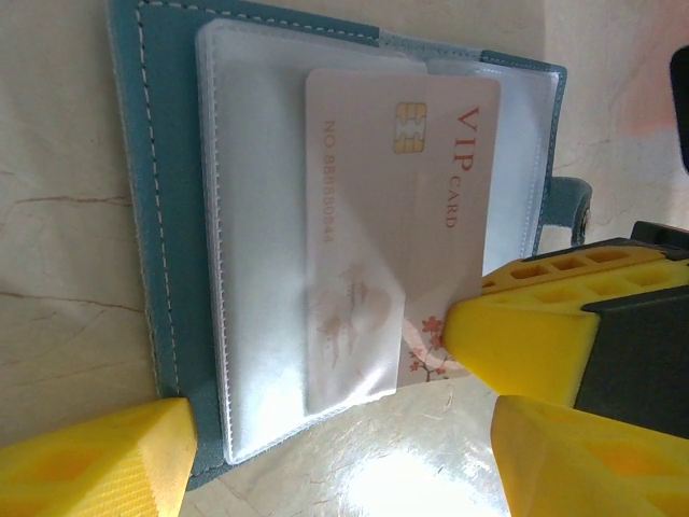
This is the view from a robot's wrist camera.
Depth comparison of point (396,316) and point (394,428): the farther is point (394,428).
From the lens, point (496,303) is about 12cm away.
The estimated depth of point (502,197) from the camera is 15cm.
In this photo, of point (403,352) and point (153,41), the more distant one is point (403,352).
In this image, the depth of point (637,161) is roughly 26cm.
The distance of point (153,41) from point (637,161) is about 29cm.
